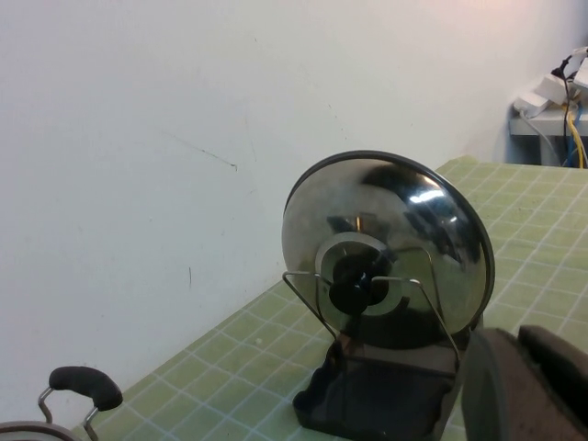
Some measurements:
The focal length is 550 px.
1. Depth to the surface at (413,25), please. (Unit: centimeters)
91.2 centimeters
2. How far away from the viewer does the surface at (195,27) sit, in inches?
23.7 inches
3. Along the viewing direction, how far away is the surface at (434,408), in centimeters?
53.7 centimeters
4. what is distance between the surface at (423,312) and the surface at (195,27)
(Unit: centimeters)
38.2 centimeters
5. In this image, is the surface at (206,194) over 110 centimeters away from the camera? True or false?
False
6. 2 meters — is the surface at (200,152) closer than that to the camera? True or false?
True
